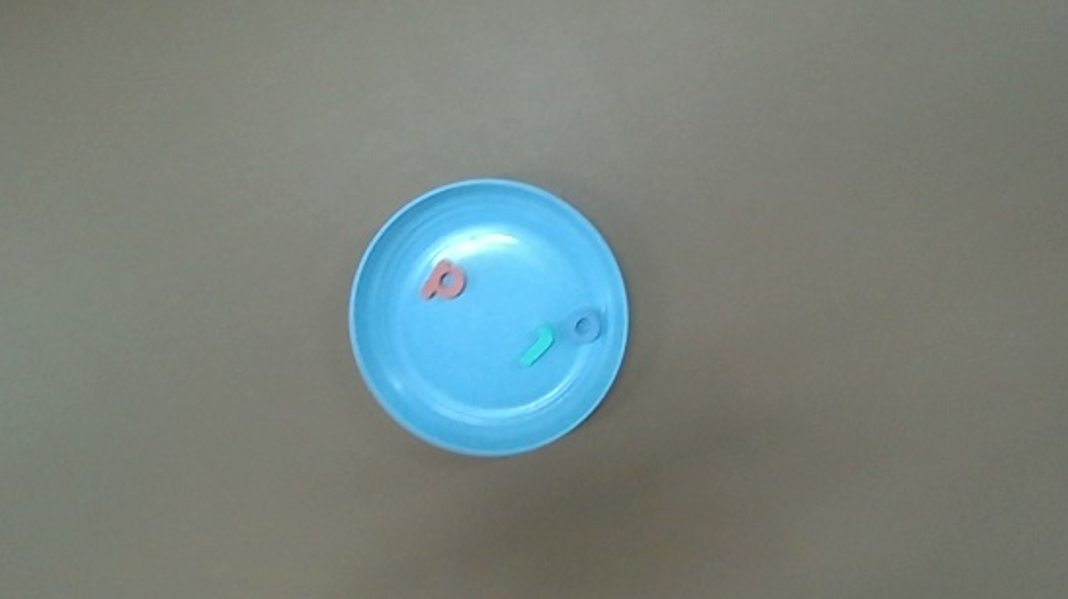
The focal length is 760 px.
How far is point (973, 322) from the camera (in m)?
0.567
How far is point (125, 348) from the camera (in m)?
0.561
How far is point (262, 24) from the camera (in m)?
0.529
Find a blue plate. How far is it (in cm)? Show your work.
Position in the image: (467, 397)
Edges: (350, 318), (629, 318)
Size in pixels = 629 - 350 = 279 px
Actual size ≈ 19.9 cm
Distance from the camera = focal length * actual size / size in pixels = 760 * 19.9 / 279 = 54.2 cm
